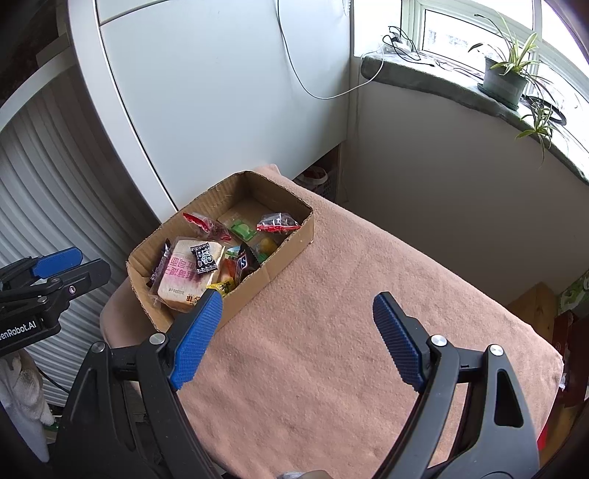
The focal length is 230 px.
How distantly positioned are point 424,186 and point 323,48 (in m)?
0.54

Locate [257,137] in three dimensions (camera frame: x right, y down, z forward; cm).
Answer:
(-8.4, -20.6, 45.4)

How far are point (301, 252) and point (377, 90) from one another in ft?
1.83

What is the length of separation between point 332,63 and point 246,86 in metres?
0.30

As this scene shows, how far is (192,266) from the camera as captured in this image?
0.947 ft

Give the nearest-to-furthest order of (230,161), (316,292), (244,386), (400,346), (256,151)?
1. (400,346)
2. (244,386)
3. (316,292)
4. (230,161)
5. (256,151)

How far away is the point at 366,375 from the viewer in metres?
0.23

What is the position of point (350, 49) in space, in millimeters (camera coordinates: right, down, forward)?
(164, -552, 501)

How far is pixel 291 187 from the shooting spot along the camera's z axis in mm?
427

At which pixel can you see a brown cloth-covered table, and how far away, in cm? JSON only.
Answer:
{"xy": [331, 331], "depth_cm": 26.7}

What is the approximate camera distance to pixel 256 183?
0.38m

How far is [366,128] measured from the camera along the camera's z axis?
2.231 ft

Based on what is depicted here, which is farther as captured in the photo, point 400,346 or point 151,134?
point 151,134

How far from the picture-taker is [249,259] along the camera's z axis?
263 millimetres

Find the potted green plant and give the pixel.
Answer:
[504, 77]

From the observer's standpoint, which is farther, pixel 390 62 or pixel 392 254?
pixel 390 62

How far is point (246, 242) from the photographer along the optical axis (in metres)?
0.35

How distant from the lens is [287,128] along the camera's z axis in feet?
1.68

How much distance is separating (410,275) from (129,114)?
47.3 centimetres
